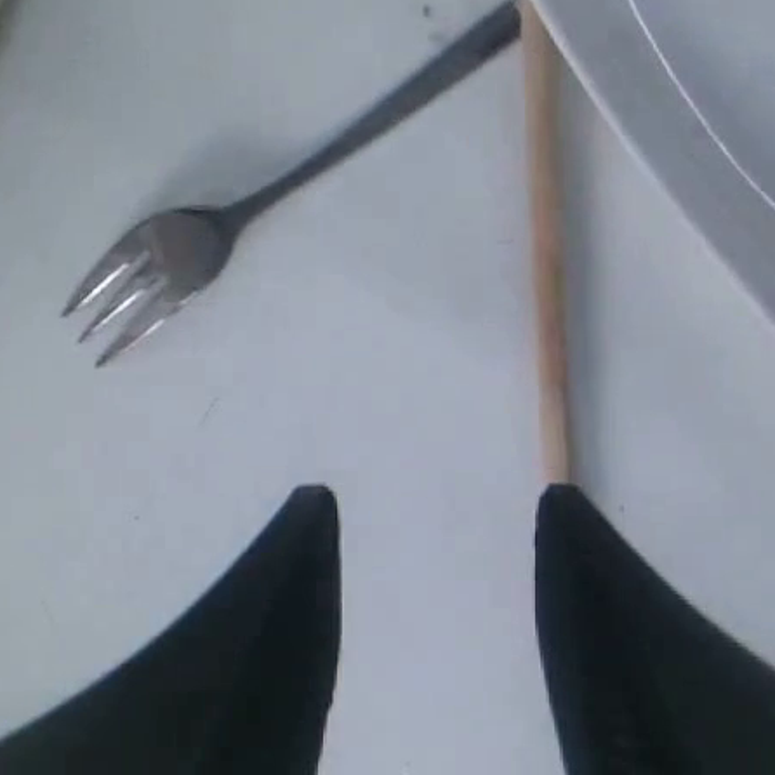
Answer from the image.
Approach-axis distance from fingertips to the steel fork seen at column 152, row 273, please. ~11.1 cm
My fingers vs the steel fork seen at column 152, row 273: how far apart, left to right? left 7.2 cm
